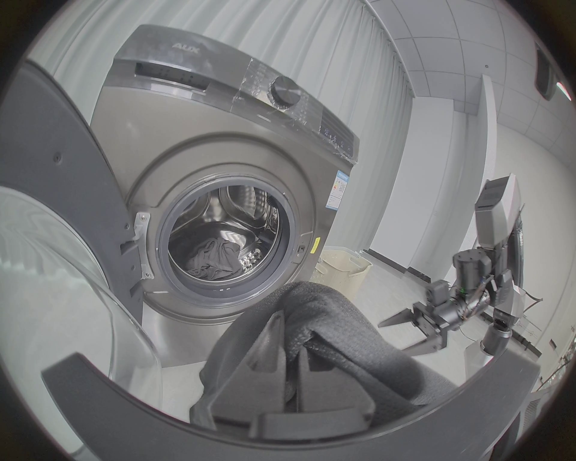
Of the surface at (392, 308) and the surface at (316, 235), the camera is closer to the surface at (316, 235).
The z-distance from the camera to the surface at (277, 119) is 24.6 cm.
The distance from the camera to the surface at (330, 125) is 32.1 cm.
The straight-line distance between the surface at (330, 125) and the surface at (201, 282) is 50.9 cm.
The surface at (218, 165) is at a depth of 24.0 cm.
